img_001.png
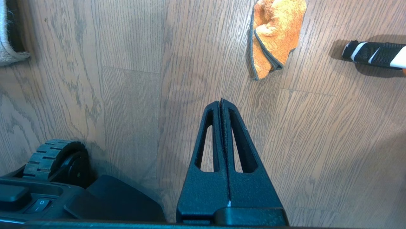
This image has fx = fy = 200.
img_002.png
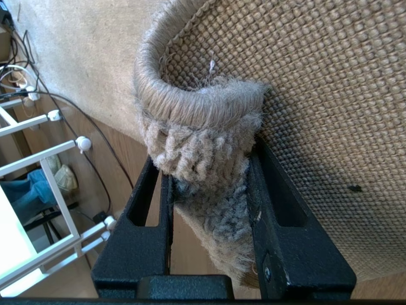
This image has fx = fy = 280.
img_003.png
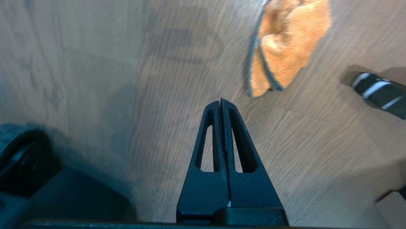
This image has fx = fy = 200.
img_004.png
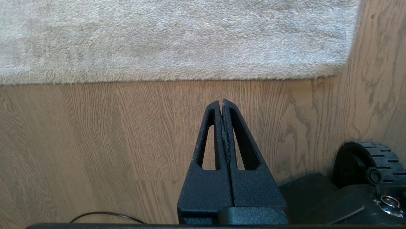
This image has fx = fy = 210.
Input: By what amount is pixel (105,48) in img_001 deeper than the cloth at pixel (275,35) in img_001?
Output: 8.1 cm
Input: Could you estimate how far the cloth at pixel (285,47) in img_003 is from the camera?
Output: 26.0 cm
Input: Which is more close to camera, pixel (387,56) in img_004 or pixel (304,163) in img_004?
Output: Pixel (387,56) in img_004
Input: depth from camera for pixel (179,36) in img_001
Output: 40.0 cm
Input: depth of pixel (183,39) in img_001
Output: 40.3 cm
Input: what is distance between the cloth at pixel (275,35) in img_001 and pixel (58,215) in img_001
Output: 43.0 cm
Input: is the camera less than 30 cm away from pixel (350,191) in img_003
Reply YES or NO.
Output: NO
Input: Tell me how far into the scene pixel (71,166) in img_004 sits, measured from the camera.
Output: 56.2 cm
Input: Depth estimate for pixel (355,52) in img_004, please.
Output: 41.2 cm
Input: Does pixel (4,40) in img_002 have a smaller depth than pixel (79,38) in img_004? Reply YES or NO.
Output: NO
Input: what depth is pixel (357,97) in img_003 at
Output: 35.7 cm
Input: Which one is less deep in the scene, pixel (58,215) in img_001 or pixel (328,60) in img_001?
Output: Pixel (58,215) in img_001
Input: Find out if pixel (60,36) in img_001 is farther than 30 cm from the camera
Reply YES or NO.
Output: YES
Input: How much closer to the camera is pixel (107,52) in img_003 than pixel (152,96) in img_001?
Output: 11.0 cm
